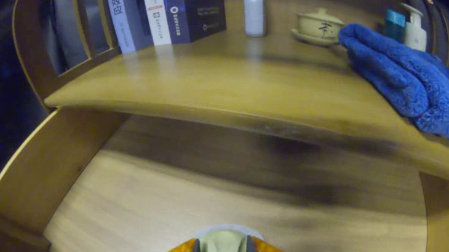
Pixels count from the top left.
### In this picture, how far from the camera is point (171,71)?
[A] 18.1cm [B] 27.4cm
A

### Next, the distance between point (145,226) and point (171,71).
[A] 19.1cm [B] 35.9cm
A

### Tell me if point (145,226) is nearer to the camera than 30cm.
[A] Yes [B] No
A

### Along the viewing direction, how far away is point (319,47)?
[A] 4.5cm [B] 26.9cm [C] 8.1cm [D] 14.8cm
B

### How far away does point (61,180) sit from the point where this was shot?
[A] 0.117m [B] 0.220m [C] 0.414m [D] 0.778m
B

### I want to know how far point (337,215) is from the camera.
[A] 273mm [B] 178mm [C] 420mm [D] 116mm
B

